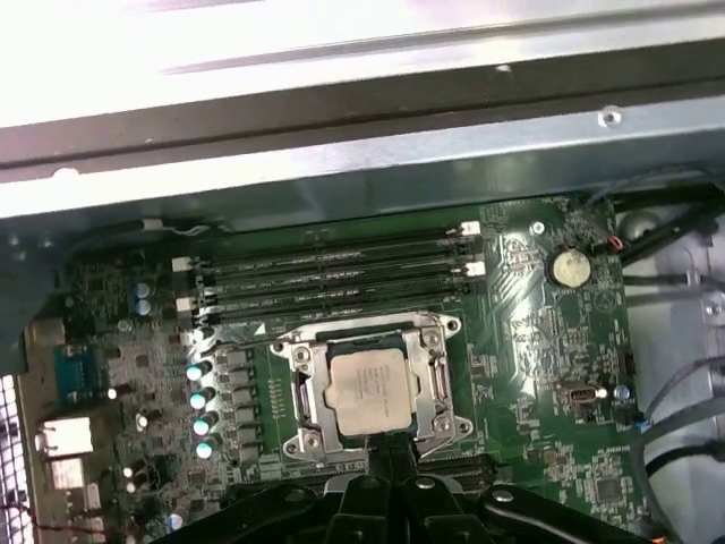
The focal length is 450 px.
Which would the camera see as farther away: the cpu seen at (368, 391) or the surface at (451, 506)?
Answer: cpu seen at (368, 391)
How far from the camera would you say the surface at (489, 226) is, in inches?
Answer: 9.5
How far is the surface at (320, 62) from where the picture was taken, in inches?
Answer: 10.5
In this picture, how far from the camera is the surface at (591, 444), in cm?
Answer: 24.3
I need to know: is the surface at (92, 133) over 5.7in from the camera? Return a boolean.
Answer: False
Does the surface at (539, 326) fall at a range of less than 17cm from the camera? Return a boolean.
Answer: False
